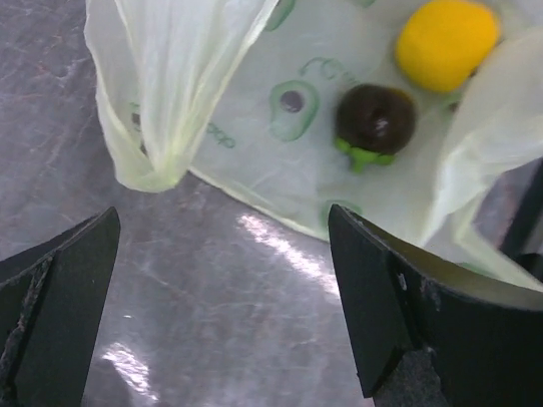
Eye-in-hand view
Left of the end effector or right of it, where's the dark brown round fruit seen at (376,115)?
right
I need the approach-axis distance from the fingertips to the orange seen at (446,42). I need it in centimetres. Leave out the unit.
21.3
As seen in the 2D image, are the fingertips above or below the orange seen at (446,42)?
below
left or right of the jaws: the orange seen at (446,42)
right
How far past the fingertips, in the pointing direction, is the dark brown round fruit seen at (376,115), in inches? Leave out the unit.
5.9
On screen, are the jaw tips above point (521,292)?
yes
